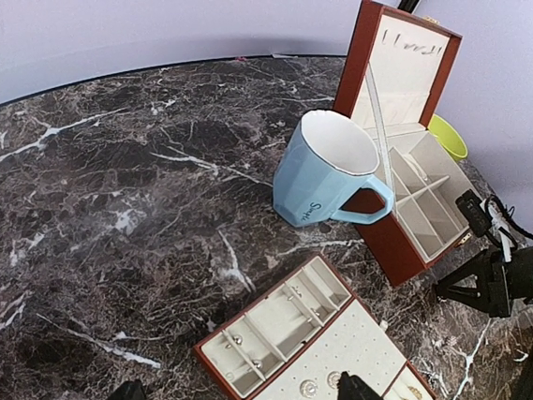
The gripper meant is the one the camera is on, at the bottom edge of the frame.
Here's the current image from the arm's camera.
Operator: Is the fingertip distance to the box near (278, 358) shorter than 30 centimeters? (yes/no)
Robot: yes
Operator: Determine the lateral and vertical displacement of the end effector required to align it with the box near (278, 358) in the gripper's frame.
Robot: right by 3.3 centimeters, down by 11.6 centimeters
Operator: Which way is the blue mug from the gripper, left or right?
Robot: right
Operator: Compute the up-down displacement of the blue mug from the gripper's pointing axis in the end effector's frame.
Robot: up by 2.8 centimeters
